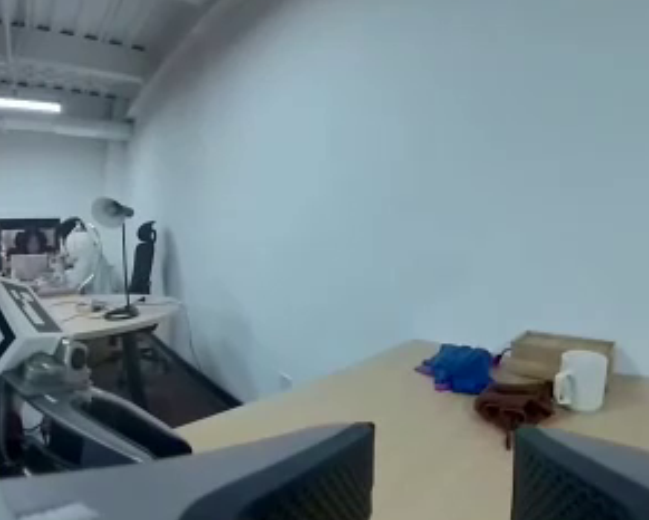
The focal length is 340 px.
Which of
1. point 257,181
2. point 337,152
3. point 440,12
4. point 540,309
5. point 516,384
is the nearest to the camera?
point 516,384

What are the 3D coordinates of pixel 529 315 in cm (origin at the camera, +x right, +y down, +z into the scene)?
(50.5, 14.4, 72.8)

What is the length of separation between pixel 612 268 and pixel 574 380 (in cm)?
30.7

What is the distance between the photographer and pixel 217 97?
215.8cm

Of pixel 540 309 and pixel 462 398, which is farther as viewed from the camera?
pixel 540 309

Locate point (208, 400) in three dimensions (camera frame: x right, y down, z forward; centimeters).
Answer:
(-91.5, 104.0, 254.7)

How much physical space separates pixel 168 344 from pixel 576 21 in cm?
359.9

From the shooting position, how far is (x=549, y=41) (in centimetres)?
63.4

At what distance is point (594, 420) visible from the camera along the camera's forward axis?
0.411 meters

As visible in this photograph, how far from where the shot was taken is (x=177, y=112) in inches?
110.10

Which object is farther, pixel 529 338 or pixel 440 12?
pixel 440 12

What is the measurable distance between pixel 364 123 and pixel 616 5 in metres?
0.862

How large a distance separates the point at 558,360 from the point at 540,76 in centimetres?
69.9

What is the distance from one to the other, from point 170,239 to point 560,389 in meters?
2.989

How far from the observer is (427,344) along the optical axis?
0.954m

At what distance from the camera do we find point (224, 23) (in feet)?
7.104

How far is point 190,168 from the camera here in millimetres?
2516

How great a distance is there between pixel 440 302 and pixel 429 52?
79.0cm

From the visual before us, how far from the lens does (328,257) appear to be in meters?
1.356

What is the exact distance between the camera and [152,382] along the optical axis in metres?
2.885

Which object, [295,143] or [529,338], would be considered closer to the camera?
[529,338]

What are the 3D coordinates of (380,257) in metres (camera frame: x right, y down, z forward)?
(0.185, -0.008, 1.137)

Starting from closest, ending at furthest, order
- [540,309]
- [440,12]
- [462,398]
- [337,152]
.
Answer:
[462,398]
[540,309]
[440,12]
[337,152]
